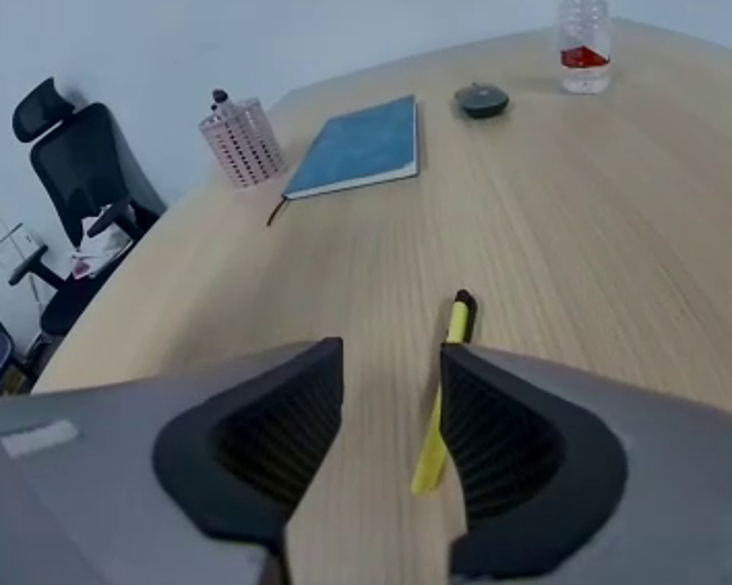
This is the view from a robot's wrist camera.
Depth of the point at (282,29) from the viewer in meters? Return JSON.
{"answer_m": 0.63}
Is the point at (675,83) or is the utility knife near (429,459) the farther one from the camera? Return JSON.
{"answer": "point at (675,83)"}
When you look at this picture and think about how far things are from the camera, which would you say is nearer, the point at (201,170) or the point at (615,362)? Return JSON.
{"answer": "point at (615,362)"}
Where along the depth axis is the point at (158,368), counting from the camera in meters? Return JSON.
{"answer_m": 0.22}
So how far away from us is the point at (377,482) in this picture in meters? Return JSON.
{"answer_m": 0.14}
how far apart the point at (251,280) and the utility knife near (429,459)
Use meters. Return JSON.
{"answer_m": 0.19}
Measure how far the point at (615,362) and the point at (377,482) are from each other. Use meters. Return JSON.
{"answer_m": 0.12}
